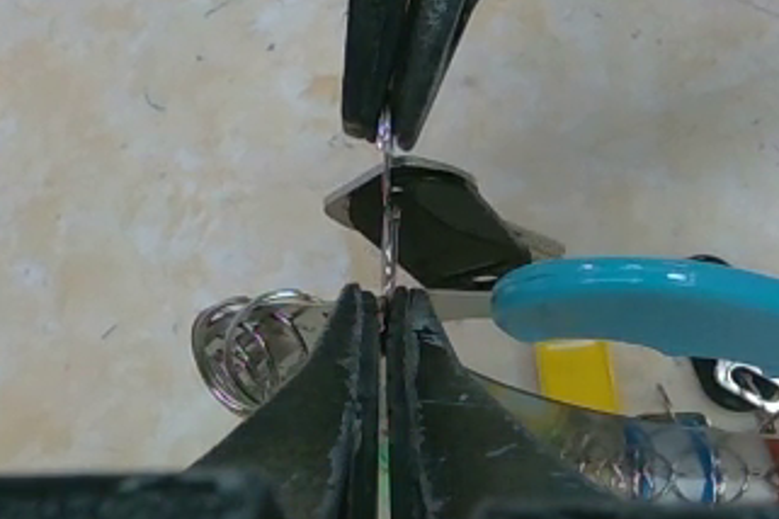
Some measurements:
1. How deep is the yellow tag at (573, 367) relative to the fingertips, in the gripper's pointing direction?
roughly 0.063 m
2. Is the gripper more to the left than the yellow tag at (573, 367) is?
yep
